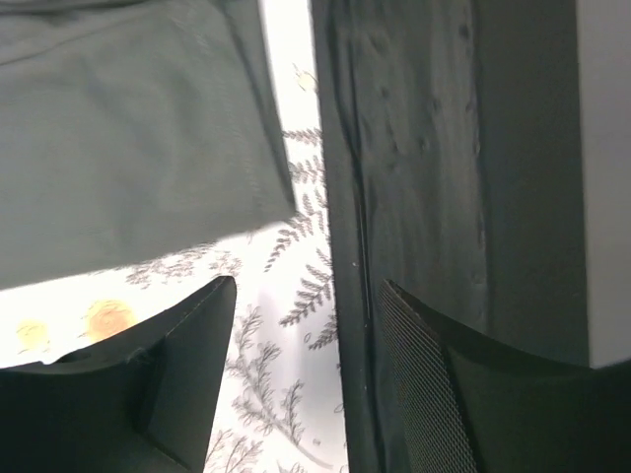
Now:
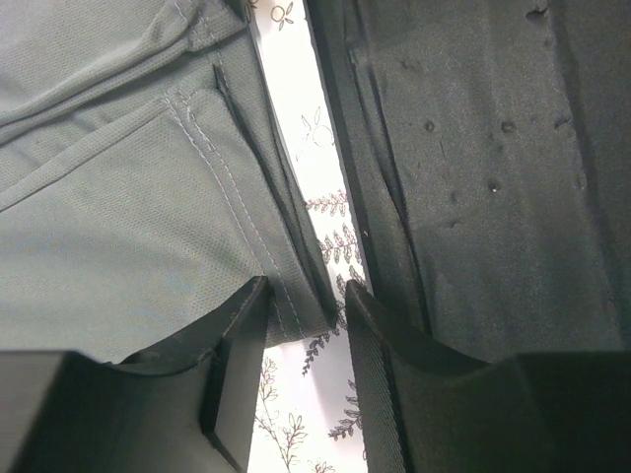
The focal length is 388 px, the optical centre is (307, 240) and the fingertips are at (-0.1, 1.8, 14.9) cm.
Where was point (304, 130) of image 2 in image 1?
[292, 74]
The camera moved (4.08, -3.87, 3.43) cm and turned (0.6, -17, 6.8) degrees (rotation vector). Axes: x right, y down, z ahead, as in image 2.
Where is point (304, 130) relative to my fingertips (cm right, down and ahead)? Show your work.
Match in image 1: (292, 74)
Lens distortion: small
Without the rotation = (292, 74) rotated by (-0.6, 17, -6.8) degrees = (389, 71)
Shift in x = 389 − 304 = 85 px
Pixels from centre = 389 − 307 = 82 px
Depth = (focal length × move right − pixels from centre × move ahead) / shift = (388 × 4.08 − 82 × 3.43) / 85 = (1583.04 − 281.26) / 85 = 1301.78 / 85 = 15.3 cm
Right of the camera = (x − centre x) × depth / focal length = (304 − 307) × 15.3 / 388 = -0.1 cm
Down from the camera = (y − centre y) × depth / focal length = (130 − 240) × 15.3 / 388 = -4.3 cm
Offset = (right, down, depth) − fingertips = (-0.1, -4.3, 15.3) − (-0.1, 1.8, 14.9) = (0.0, -6.1, 0.4) cm
Between the fingers? no
